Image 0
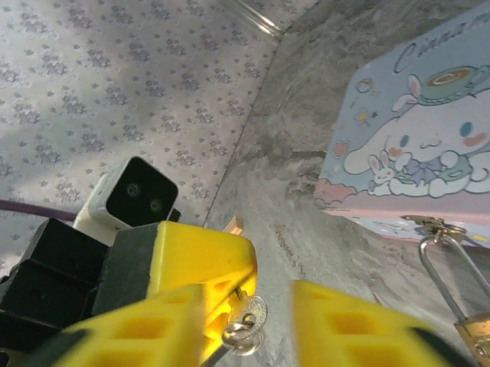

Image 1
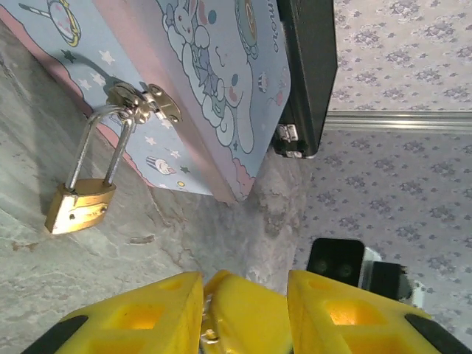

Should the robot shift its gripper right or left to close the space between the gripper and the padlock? Left.
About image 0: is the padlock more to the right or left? Right.
